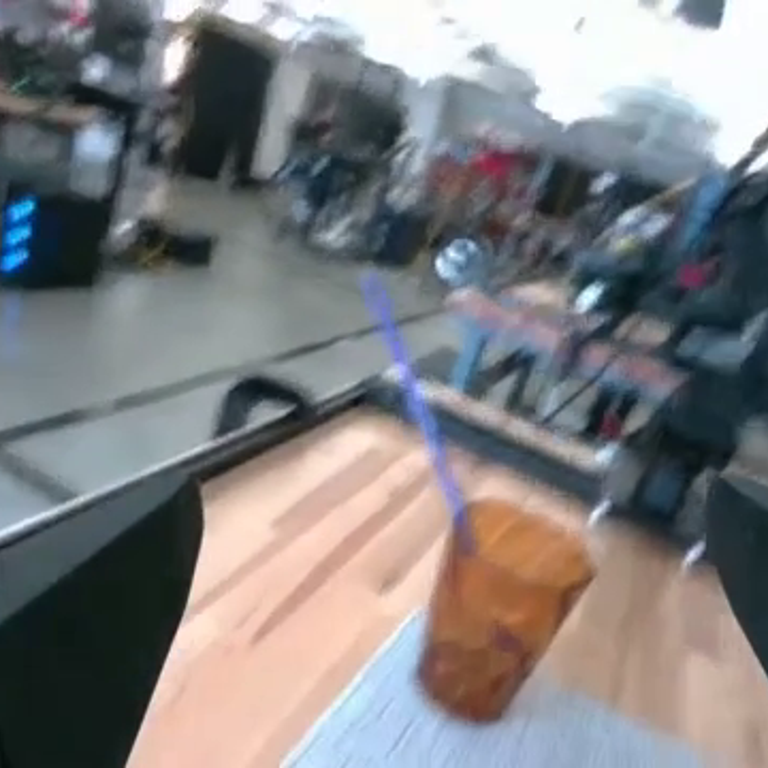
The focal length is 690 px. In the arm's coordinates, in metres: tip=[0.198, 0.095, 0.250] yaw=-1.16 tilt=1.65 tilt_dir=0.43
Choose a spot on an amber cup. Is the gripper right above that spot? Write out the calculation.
Amber cup: at (515, 577)
Going straight down, the gripper lands: below the picture
Gap right in the picture ≈ 0.094 m
Gap up in the picture ≈ 0.245 m
Picture right, in the arm's axes = (cos(yaw), sin(yaw)) = (cos(-1.16), sin(-1.16)) = (0.399, -0.917)
Picture up, in the arm's axes = (-sin(yaw), cos(yaw)) = (0.917, 0.399)
Move = gap right * picture right + gap up * picture up = 0.094 * (0.399, -0.917) + 0.245 * (0.917, 0.399) = (0.262, 0.012) m
Goal = tip + move = (0.198, 0.095) + (0.262, 0.012) = (0.460, 0.107) m
Length of the move = sqrt(0.262^2 + 0.012^2) = 0.262 m
Lined up (within 0.02 m)? 0.262 >= 0.02, so no
